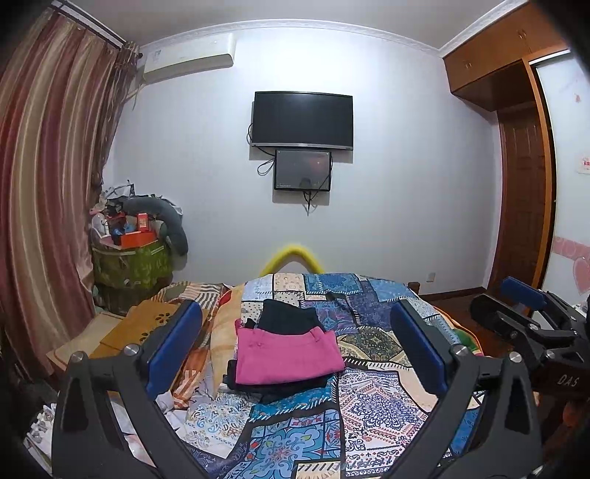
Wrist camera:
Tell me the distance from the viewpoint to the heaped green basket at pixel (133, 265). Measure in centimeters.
123.0 centimeters
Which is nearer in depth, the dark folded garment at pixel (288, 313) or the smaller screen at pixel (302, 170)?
the dark folded garment
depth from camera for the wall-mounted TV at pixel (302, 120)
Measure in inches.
57.9 inches
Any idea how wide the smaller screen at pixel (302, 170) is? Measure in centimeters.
40.3 centimeters
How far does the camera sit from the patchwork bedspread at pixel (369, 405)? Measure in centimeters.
32.0 centimeters
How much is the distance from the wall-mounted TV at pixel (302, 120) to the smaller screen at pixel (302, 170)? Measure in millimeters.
379 millimeters
